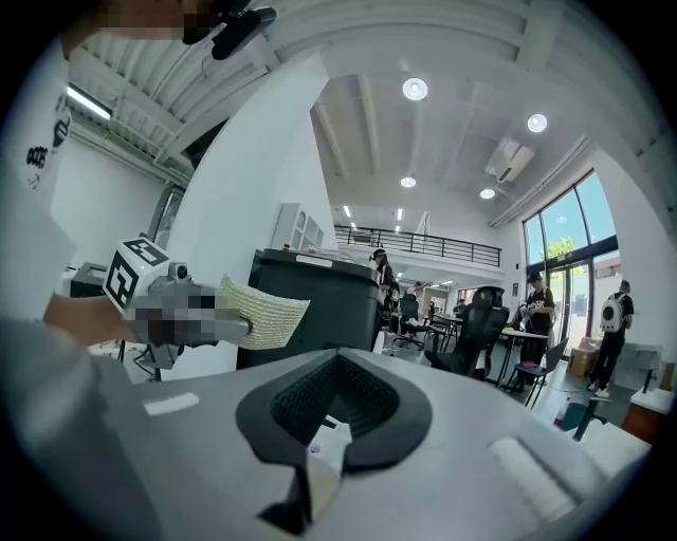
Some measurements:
Find the distance between the scrubber at pixel [263, 311] and the camera. I need it in m.

The scrubber at pixel [263, 311] is at a depth of 0.17 m.

Please estimate how far the scrubber at pixel [263, 311] lies from pixel [307, 350]. I need it in m.

From the scrubber at pixel [263, 311] to pixel [307, 350] it is 0.44 m.

Which has the larger distance to the camera, pixel [353, 229] or pixel [450, 333]?

Of pixel [353, 229] and pixel [450, 333], the one farther from the camera is pixel [353, 229].

How far away does pixel [316, 192] sit from the point where this was shot (m)?

Pixel [316, 192] has a depth from the camera of 2.52 m.

From where the camera is, is pixel [307, 350] the more distant one compared to pixel [328, 221]?

Nope.

depth from camera for pixel [445, 341]
I need it in m.

From the viewpoint of this photo, pixel [445, 341] is 2.82 m away.

What distance is pixel [432, 272] from the camera at (m)?

From where the picture was taken, pixel [432, 272] is about 5.19 m away.

